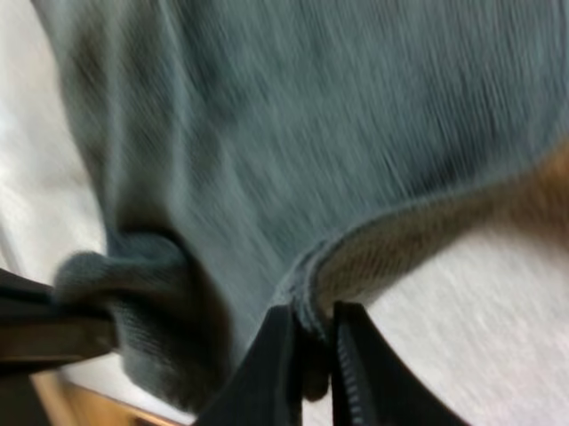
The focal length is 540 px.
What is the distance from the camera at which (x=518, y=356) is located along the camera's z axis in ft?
0.528

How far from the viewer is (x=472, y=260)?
0.122 meters

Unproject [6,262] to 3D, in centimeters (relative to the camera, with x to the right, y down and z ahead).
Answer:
(-28.6, 4.1, 55.0)

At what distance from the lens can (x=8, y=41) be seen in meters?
0.337

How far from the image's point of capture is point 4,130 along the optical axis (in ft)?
1.371

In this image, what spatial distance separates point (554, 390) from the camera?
0.162 meters

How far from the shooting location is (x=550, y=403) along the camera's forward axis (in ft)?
0.540

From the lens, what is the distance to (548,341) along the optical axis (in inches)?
6.10

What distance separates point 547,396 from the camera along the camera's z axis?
0.540ft

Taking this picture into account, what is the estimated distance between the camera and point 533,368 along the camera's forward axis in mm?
165

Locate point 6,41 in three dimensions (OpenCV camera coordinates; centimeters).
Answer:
(-17.6, -11.2, 33.8)

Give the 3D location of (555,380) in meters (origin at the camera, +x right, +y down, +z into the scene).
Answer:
(0.078, 0.047, 0.161)
